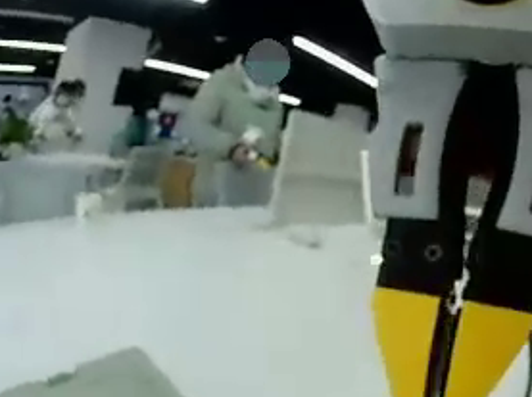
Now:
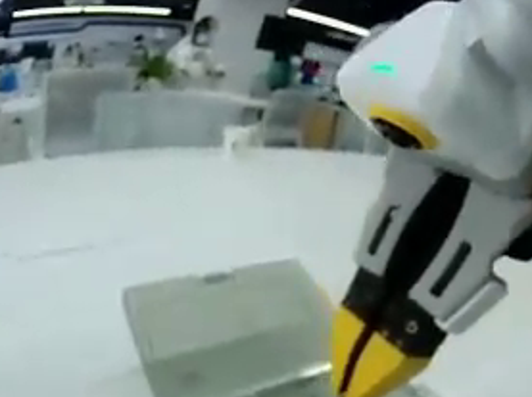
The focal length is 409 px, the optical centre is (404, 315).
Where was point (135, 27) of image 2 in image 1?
[2, 87]
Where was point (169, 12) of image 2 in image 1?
[34, 69]
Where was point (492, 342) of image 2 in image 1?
[363, 396]
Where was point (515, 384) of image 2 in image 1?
out of view
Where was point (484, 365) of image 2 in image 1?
out of view
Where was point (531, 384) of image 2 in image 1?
out of view
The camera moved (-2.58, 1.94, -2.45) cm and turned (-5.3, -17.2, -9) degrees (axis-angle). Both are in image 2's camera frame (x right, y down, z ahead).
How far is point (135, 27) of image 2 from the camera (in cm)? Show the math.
Match in image 1: (2, 87)
Lens distortion: too large to triangulate
Depth ≈ 304.7 cm
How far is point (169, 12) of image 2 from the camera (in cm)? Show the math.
Match in image 1: (34, 69)
Lens distortion: too large to triangulate
Depth ≈ 315.6 cm
